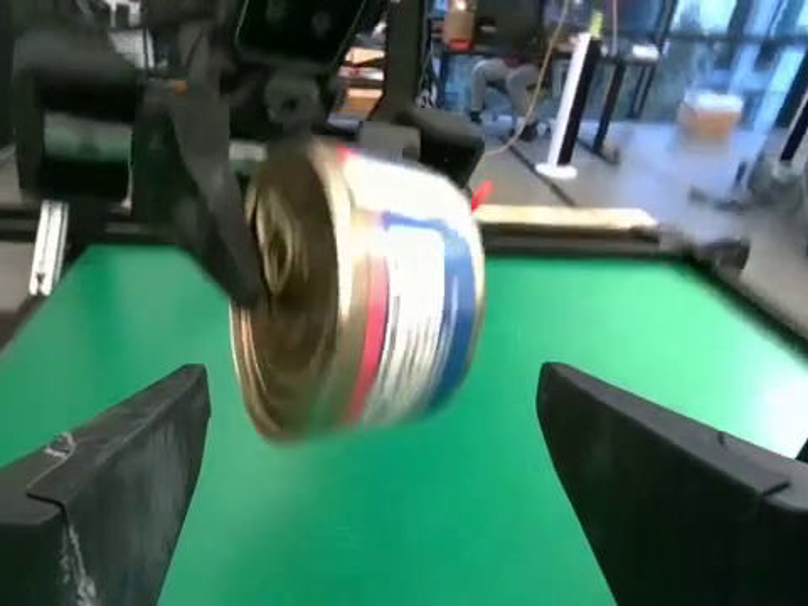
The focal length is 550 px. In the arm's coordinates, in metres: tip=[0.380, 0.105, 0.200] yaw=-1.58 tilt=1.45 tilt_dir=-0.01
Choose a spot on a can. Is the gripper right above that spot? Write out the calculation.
Can: at (354, 288)
Where the gripper would land: below the image
Offset right in the image ≈ -0.006 m
Offset up in the image ≈ 0.024 m
Image right, in the arm's axes = (cos(yaw), sin(yaw)) = (cos(-1.58), sin(-1.58)) = (-0.009, -1.000)
Image up, in the arm's axes = (-sin(yaw), cos(yaw)) = (1.000, -0.009)
Move = offset right × image right + offset up × image up = -0.006 × (-0.009, -1.000) + 0.024 × (1.000, -0.009) = (0.024, 0.006) m
Target = tip + move = (0.380, 0.105) + (0.024, 0.006) = (0.404, 0.111) m
Length of the move = √(0.024² + 0.006²) = 0.025 m
Lined up (within 0.02 m)? 0.025 ≥ 0.02, so no
